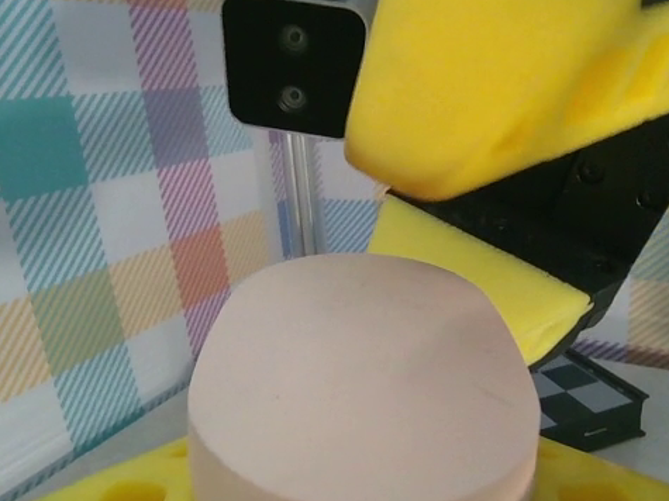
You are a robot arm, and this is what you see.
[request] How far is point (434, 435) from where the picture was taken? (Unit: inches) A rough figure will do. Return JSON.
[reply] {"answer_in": 2}
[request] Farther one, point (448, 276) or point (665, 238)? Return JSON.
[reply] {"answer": "point (665, 238)"}
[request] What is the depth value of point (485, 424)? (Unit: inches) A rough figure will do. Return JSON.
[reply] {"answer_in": 2}
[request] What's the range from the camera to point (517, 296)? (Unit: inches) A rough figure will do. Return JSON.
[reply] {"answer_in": 5}
